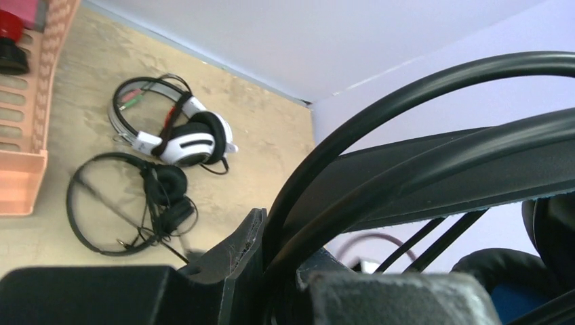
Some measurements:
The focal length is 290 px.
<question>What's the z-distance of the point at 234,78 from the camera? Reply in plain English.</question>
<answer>The point at 234,78 is at a depth of 728mm.</answer>
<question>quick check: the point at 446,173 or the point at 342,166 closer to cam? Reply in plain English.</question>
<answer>For the point at 446,173 versus the point at 342,166, closer to the camera is the point at 446,173.</answer>
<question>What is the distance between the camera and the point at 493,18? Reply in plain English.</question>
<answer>Along the camera's viewing axis, the point at 493,18 is 662mm out.</answer>
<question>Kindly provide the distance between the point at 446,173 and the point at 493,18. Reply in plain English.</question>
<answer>From the point at 446,173 to the point at 493,18 it is 803mm.</answer>
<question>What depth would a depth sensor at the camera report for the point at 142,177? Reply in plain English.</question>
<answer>The distance between the lens and the point at 142,177 is 486mm.</answer>
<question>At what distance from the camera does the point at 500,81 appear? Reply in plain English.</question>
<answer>The point at 500,81 has a depth from the camera of 656mm.</answer>
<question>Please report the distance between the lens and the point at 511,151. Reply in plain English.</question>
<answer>The z-distance from the camera to the point at 511,151 is 72mm.</answer>
